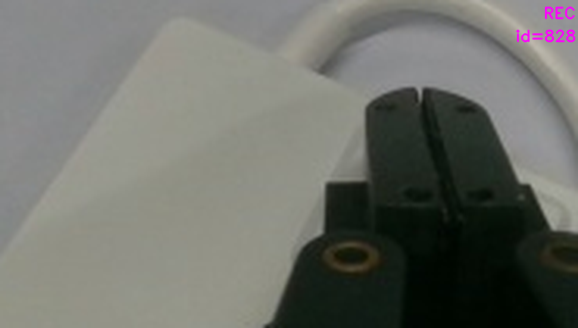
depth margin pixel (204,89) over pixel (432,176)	3.8 cm
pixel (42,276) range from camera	11.3 cm
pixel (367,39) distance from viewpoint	15.1 cm
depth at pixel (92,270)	11.3 cm
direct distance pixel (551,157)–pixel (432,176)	6.4 cm
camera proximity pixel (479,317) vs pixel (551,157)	pixel (479,317)
